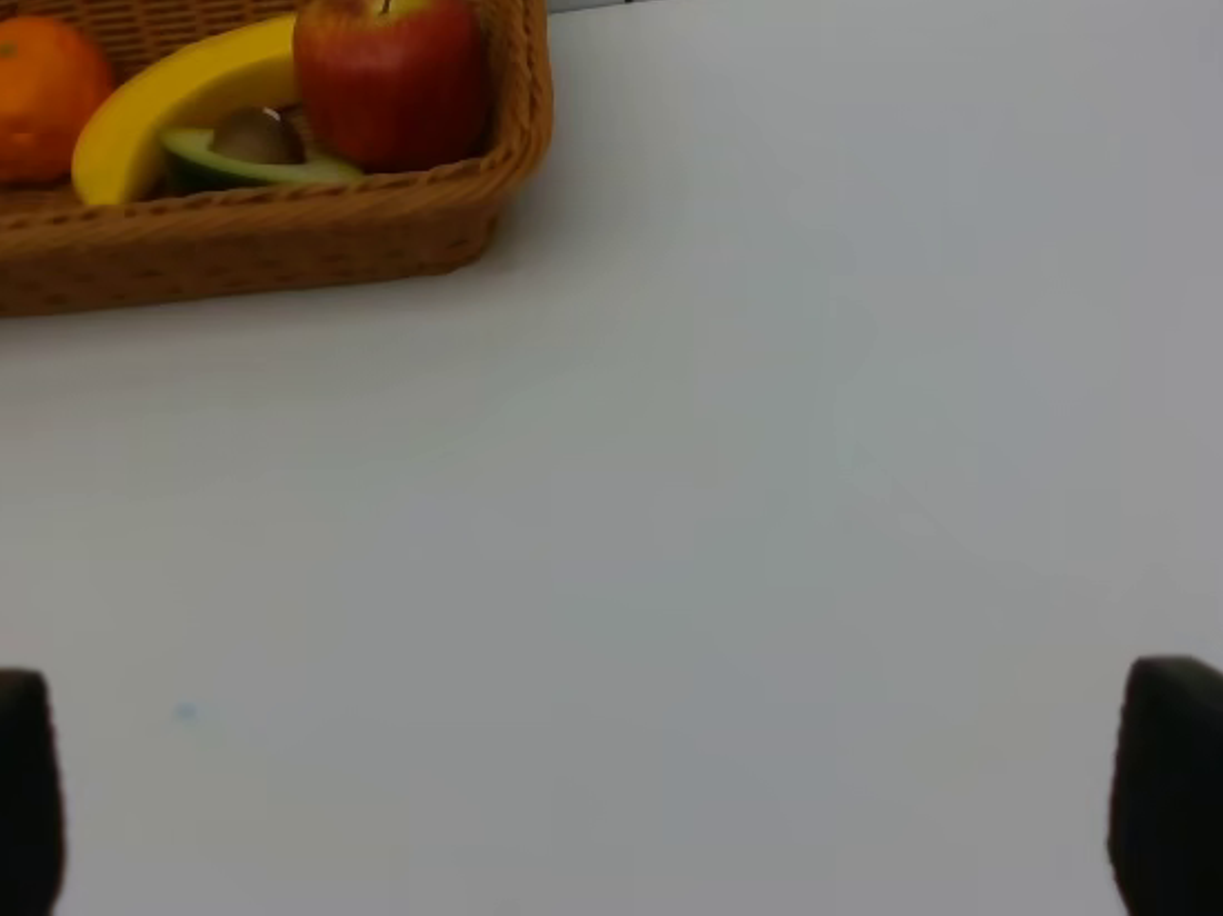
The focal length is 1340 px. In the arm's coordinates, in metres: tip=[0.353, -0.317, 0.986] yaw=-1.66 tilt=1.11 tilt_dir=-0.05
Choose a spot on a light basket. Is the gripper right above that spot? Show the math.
Light basket: pixel (199, 250)
Spot straight below the gripper: below the picture
Error right in the picture ≈ -0.155 m
Error up in the picture ≈ 0.319 m
Picture right, in the arm's axes = (cos(yaw), sin(yaw)) = (cos(-1.66), sin(-1.66)) = (-0.089, -0.996)
Picture up, in the arm's axes = (-sin(yaw), cos(yaw)) = (0.996, -0.089)
Move = error right × picture right + error up × picture up = -0.155 × (-0.089, -0.996) + 0.319 × (0.996, -0.089) = (0.332, 0.126) m
Target = tip + move = (0.353, -0.317) + (0.332, 0.126) = (0.685, -0.191) m
Length of the move = √(0.332² + 0.126²) = 0.355 m
Lined up (within 0.02 m)? 0.355 ≥ 0.02, so no
